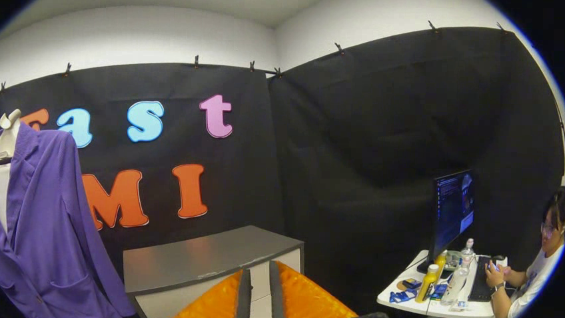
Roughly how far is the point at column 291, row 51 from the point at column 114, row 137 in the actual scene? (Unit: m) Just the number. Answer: 2.00
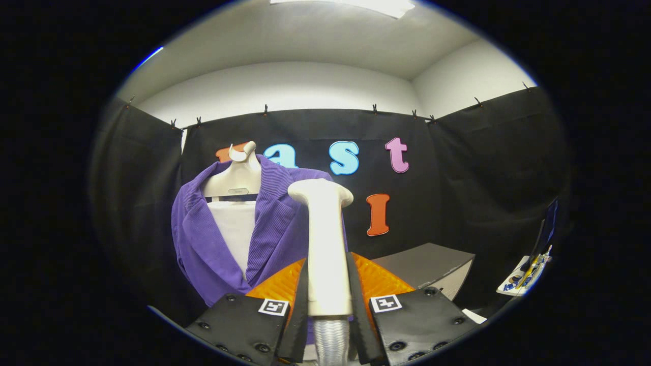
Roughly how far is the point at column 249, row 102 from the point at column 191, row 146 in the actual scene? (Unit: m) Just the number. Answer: 0.79
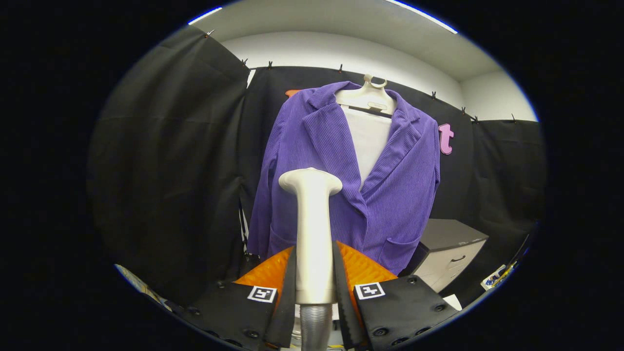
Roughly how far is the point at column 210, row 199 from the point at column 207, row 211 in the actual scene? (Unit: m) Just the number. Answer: 0.09
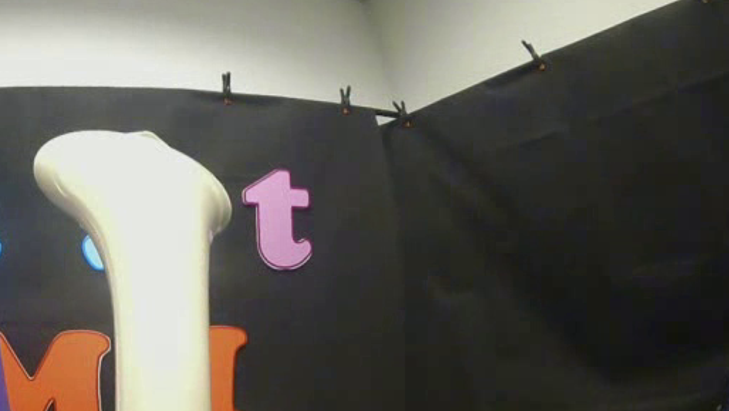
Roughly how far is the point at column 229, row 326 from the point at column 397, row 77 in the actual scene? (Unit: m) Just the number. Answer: 1.80
